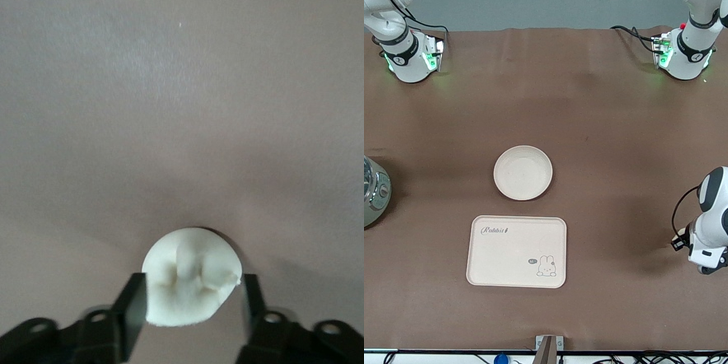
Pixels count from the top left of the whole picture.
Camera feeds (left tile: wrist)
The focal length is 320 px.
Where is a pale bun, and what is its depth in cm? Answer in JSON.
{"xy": [190, 269], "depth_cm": 16.4}
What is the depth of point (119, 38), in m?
0.18
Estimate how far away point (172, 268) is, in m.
0.17
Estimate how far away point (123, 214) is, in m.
0.20
